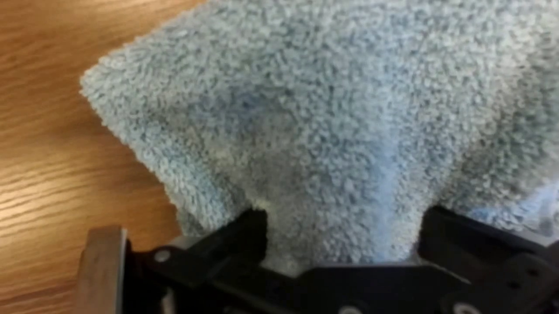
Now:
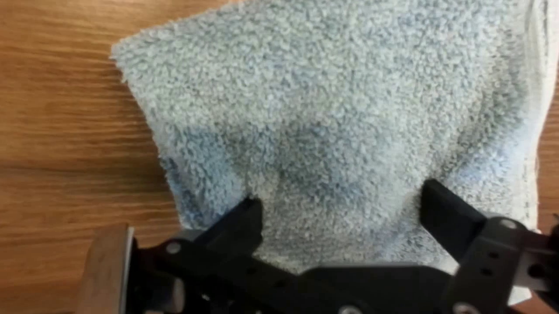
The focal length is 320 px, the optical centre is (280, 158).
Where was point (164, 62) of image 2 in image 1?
moved
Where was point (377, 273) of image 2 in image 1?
on the gripper
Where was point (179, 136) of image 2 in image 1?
moved
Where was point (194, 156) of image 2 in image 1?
moved
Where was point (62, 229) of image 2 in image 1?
out of view
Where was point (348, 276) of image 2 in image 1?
on the gripper
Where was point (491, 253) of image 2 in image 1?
on the gripper
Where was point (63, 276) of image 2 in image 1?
out of view
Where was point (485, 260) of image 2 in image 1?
on the gripper
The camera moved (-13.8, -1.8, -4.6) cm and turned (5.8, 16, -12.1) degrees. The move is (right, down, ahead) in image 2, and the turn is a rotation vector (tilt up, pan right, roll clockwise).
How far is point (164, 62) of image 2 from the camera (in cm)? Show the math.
In image 1: it moved, so can't triangulate
Depth ≈ 11.3 cm
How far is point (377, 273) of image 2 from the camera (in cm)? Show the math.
In image 1: it moves with the camera, so can't triangulate
Depth ≈ 8.6 cm
